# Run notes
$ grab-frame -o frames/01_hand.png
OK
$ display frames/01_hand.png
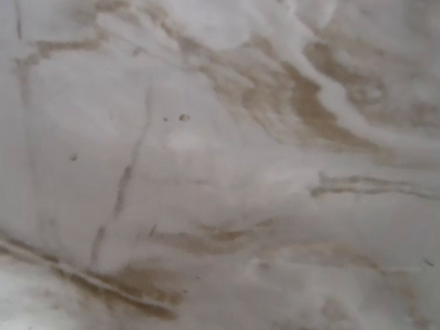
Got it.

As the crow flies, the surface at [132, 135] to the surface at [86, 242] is 28mm.
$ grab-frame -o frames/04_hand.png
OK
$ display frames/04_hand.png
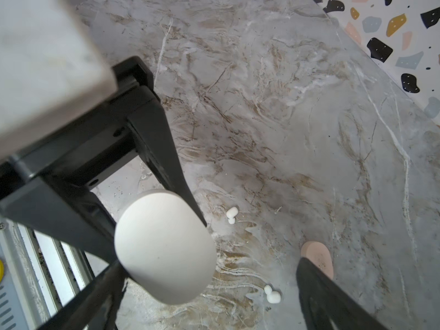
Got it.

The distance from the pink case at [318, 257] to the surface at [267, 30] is 467mm.
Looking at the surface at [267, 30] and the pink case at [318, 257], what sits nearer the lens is the pink case at [318, 257].
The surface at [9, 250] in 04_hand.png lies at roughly 277mm from the camera.
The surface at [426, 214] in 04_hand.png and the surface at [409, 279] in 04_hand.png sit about 120mm from each other.
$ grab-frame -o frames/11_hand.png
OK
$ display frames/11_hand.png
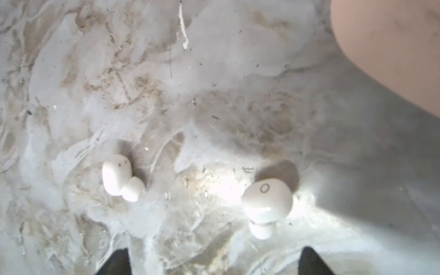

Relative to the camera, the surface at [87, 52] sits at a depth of 149mm.
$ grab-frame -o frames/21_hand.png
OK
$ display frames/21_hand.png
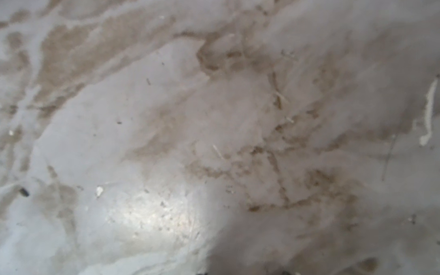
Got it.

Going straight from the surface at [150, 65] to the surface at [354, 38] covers 63mm.
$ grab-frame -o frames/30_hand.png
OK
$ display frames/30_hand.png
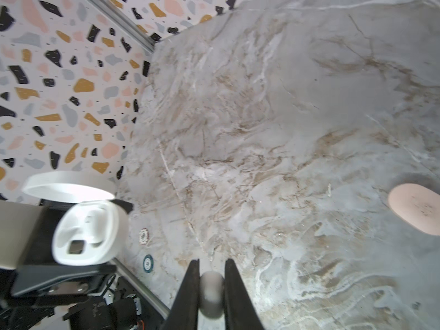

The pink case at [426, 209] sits 214mm from the camera.
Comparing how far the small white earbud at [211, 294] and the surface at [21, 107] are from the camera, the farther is the surface at [21, 107].
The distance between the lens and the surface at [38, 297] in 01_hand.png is 100mm.
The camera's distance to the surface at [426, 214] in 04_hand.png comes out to 363mm.
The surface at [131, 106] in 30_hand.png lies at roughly 711mm from the camera.
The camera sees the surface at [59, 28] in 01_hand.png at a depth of 104mm.
